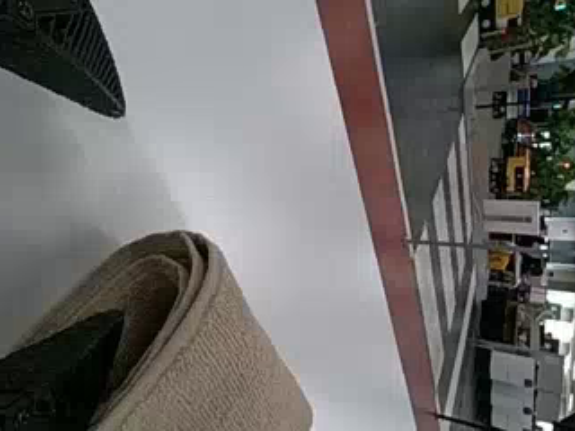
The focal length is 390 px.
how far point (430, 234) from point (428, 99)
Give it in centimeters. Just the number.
147.0

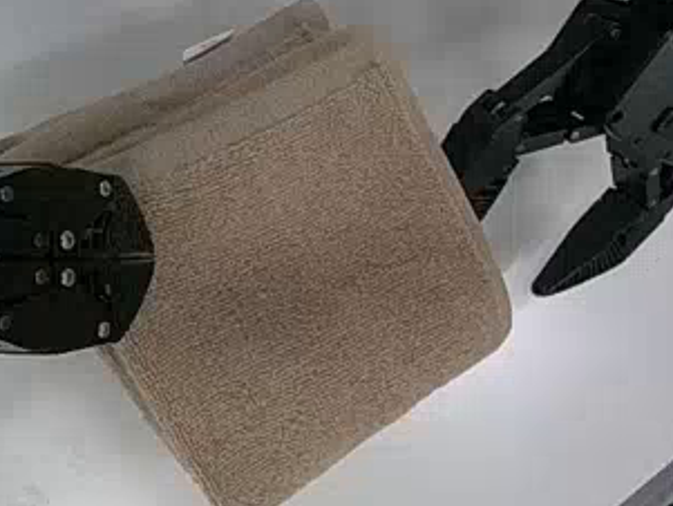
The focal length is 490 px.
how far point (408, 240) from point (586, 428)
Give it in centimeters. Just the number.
30.2

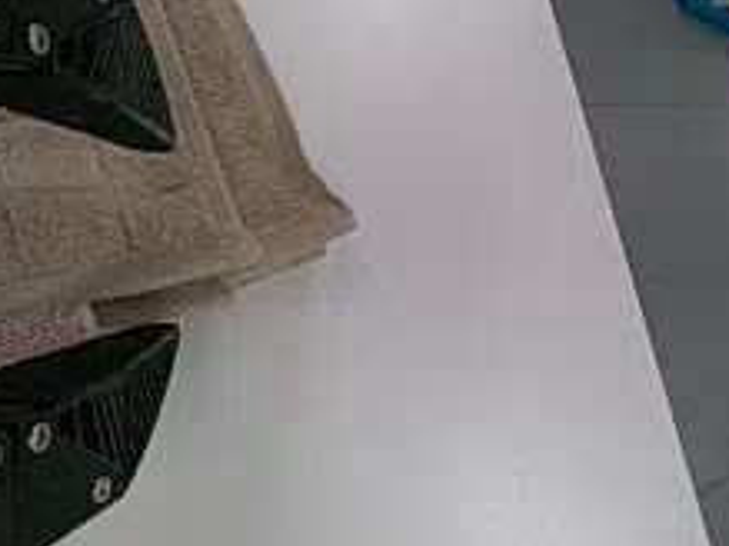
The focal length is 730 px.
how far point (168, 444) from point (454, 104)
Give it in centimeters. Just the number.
17.9

